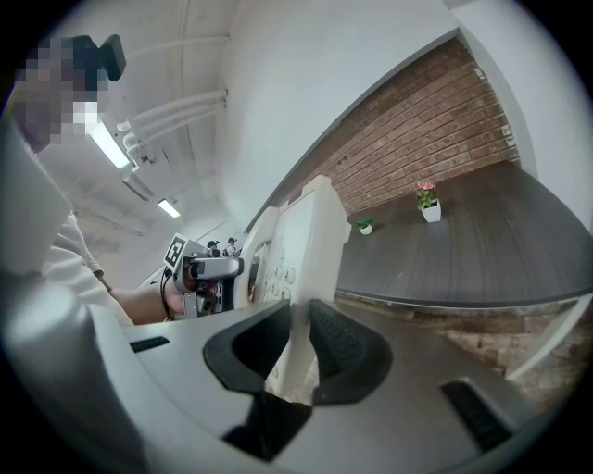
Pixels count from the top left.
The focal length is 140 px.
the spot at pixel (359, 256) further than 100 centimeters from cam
no
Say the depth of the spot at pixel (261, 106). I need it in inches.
40.3 inches
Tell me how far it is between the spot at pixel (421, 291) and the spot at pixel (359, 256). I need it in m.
0.325 meters
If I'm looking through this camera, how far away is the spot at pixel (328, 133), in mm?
955 millimeters
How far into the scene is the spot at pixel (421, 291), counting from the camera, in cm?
27.5 centimeters
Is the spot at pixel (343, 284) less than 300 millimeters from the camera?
no
